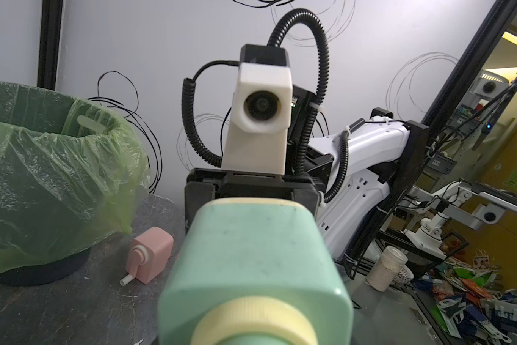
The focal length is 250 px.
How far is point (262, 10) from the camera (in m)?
0.633
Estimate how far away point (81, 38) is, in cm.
68.6
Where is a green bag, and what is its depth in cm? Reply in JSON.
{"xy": [29, 187], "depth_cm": 28.6}
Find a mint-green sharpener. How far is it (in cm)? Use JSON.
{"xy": [254, 257], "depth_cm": 8.0}
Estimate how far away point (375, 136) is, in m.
0.391
